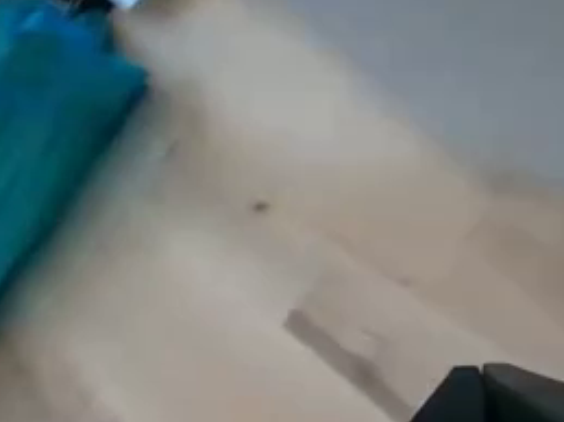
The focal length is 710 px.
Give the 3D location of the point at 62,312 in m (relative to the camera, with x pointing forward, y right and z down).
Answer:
(0.445, -0.127, 0.061)

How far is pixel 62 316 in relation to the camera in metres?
0.443

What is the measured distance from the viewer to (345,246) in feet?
1.033

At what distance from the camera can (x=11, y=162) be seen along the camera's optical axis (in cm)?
44.4

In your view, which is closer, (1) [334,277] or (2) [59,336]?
(1) [334,277]

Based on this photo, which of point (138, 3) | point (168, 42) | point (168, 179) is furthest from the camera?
point (138, 3)

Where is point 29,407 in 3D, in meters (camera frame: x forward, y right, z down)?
(0.426, -0.141, 0.113)

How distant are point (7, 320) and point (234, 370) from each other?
21.5 centimetres

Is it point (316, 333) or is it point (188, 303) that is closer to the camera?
point (316, 333)

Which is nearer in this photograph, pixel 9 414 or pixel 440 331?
pixel 440 331

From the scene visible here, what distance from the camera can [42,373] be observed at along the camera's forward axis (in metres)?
0.432

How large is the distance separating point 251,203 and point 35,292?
181 mm

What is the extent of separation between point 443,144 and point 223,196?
5.24 inches

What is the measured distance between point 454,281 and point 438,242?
0.065 ft

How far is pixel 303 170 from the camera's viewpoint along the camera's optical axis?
0.354 meters

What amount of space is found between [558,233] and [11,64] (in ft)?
0.989

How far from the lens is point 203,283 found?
0.369m

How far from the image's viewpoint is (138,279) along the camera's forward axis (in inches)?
16.03

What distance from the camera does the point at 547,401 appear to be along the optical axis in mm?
83

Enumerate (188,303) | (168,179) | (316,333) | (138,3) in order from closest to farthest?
(316,333), (188,303), (168,179), (138,3)

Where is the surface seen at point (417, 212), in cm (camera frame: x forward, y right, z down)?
(29.5, 5.8, 0.1)

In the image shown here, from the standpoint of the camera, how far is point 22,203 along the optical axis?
457mm
